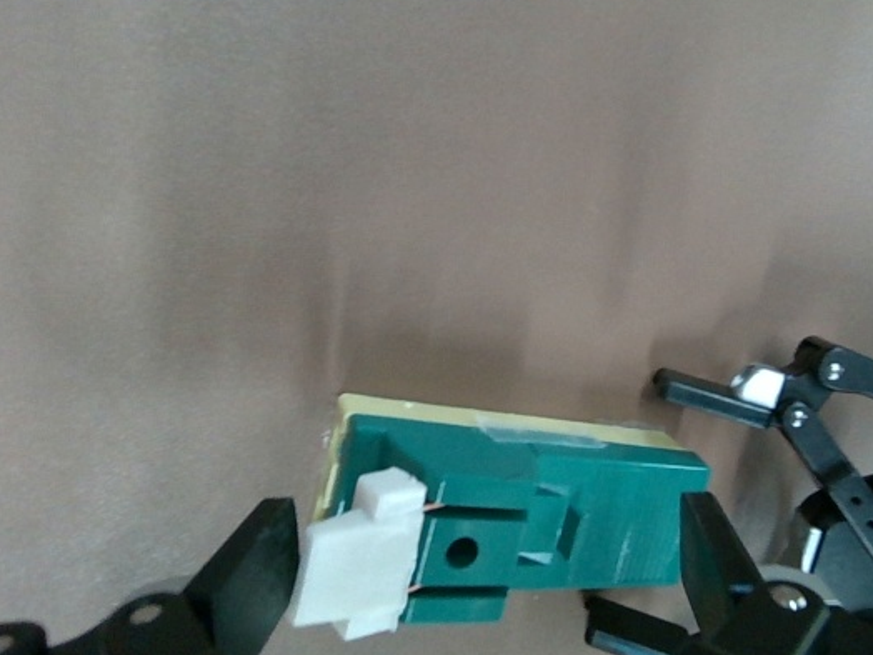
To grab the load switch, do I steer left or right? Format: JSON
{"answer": "right"}
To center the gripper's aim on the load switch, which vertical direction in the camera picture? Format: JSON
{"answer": "down"}
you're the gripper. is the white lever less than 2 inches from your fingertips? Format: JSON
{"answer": true}
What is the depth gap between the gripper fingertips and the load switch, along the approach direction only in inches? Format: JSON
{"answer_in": 0.7}
